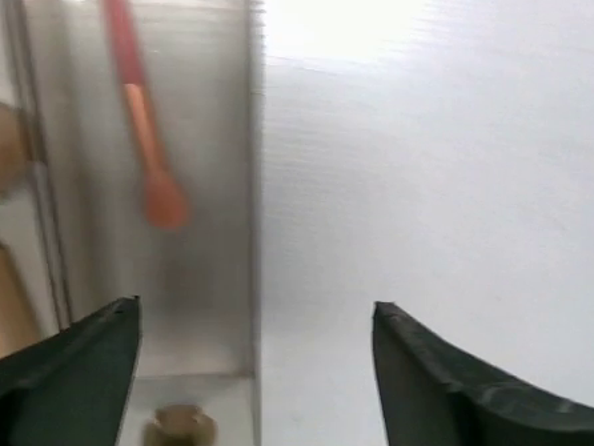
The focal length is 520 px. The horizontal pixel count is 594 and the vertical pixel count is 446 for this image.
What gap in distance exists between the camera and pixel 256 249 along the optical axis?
0.272 metres

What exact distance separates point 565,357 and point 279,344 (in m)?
0.183

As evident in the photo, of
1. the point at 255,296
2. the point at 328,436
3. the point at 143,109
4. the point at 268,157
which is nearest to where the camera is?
the point at 143,109

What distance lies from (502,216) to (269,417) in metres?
0.178

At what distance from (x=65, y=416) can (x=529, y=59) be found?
0.254 m

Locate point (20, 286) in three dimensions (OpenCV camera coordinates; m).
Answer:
(-0.140, 0.032, 0.255)

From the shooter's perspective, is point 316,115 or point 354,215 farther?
point 354,215

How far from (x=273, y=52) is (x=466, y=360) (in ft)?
0.590

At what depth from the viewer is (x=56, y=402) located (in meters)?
0.092

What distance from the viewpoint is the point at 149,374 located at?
28.8 cm

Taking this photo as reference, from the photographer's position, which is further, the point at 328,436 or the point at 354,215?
the point at 328,436

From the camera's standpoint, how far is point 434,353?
4.00 inches

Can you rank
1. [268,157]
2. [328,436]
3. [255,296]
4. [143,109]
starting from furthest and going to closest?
1. [328,436]
2. [255,296]
3. [268,157]
4. [143,109]

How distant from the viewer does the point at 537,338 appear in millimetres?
322

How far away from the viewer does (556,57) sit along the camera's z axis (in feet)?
0.860

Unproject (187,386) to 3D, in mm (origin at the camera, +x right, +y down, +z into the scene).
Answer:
(-62, 93, 289)

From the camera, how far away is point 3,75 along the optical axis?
0.737ft

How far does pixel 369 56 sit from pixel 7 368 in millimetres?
207

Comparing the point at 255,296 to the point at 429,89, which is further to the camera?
the point at 255,296

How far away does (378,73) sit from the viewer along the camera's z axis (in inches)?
9.89

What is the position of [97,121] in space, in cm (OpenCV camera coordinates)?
(-9.1, -4.6, 23.7)

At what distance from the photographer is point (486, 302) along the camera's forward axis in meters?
0.306

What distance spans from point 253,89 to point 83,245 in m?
0.114
